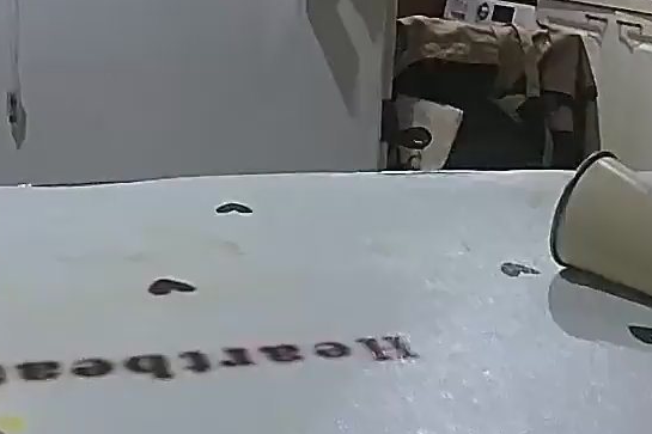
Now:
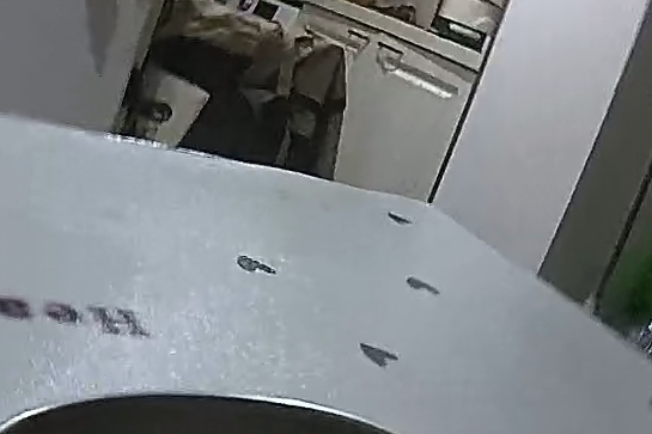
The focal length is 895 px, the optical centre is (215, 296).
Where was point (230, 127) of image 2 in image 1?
[490, 138]
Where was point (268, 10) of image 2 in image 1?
[505, 13]
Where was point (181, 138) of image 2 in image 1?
[445, 159]
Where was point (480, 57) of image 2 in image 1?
out of view
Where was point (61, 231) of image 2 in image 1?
[325, 273]
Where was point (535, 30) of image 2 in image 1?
out of view
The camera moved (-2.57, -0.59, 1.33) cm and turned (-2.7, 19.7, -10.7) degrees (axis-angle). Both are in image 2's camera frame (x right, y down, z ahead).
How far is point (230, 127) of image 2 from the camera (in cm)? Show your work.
Same point in image 1: (490, 138)
Lens distortion: too large to triangulate
Depth by eye ~ 160.6 cm
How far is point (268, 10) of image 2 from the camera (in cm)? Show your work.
Same point in image 1: (505, 13)
Lens distortion: too large to triangulate
Depth by eye ~ 310.2 cm
